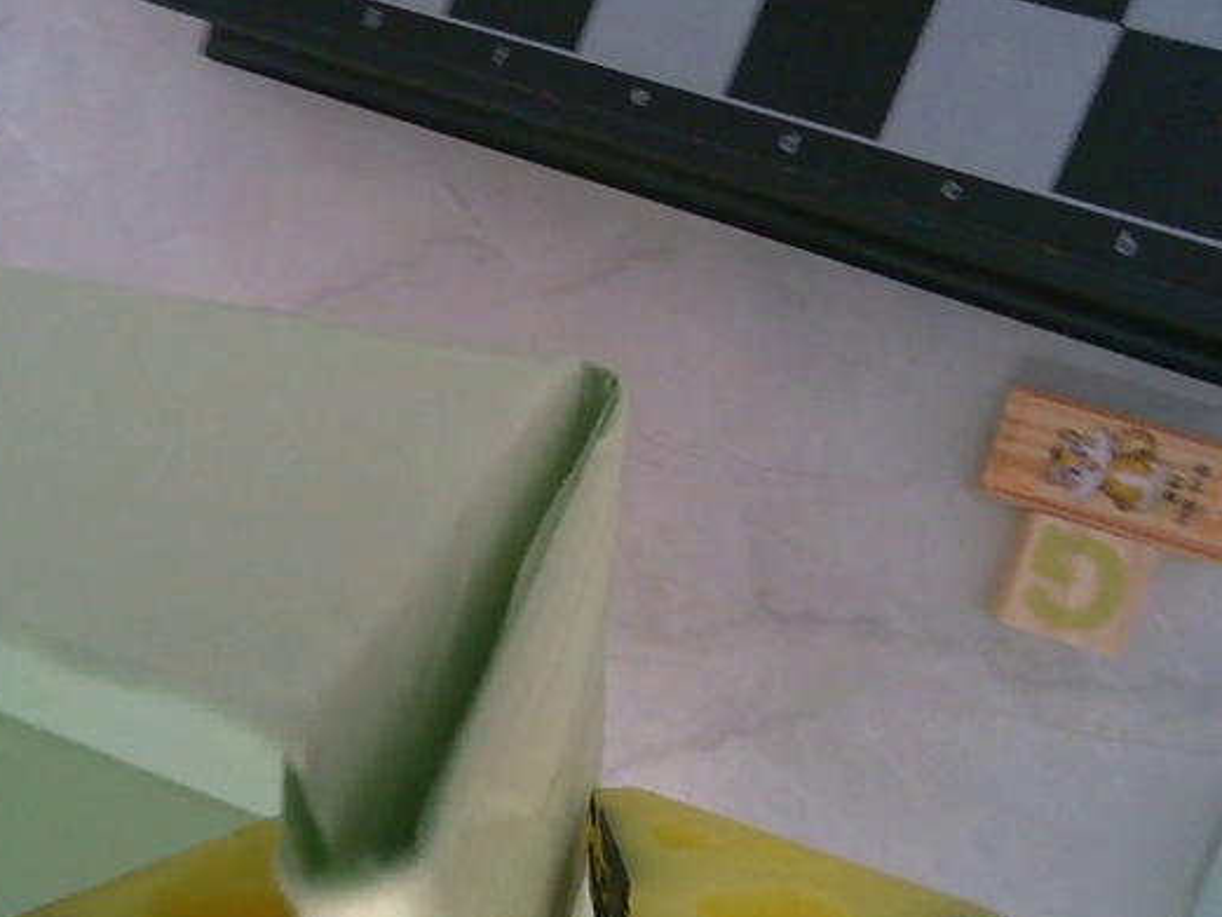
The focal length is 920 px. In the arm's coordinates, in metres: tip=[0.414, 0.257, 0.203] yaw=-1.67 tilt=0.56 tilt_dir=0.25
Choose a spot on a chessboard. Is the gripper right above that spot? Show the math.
Chessboard: pixel (976, 109)
Going straight down, the gripper lands at: (625, 641)
Offset right in the picture: about 0.090 m
Offset up in the picture: about 0.131 m
Picture right, in the arm's axes = (cos(yaw), sin(yaw)) = (cos(-1.67), sin(-1.67)) = (-0.099, -0.995)
Picture up, in the arm's axes = (-sin(yaw), cos(yaw)) = (0.995, -0.099)
Move = offset right * picture right + offset up * picture up = 0.090 * (-0.099, -0.995) + 0.131 * (0.995, -0.099) = (0.121, -0.103) m
Target = tip + move = (0.414, 0.257) + (0.121, -0.103) = (0.535, 0.154) m
Distance to move = sqrt(0.121^2 + (-0.103)^2) = 0.159 m
Lined up (within 0.02 m)? 0.159 >= 0.02, so no
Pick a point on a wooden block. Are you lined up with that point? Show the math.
Wooden block: pixel (1129, 477)
Going straight down, the gripper lands at: (625, 641)
Offset right in the picture: about 0.128 m
Offset up in the picture: about 0.044 m
Picture right, in the arm's axes = (cos(yaw), sin(yaw)) = (cos(-1.67), sin(-1.67)) = (-0.099, -0.995)
Picture up, in the arm's axes = (-sin(yaw), cos(yaw)) = (0.995, -0.099)
Move = offset right * picture right + offset up * picture up = 0.128 * (-0.099, -0.995) + 0.044 * (0.995, -0.099) = (0.031, -0.132) m
Target = tip + move = (0.414, 0.257) + (0.031, -0.132) = (0.445, 0.125) m
Distance to move = sqrt(0.031^2 + (-0.132)^2) = 0.136 m
Lined up (within 0.02 m)? 0.136 >= 0.02, so no
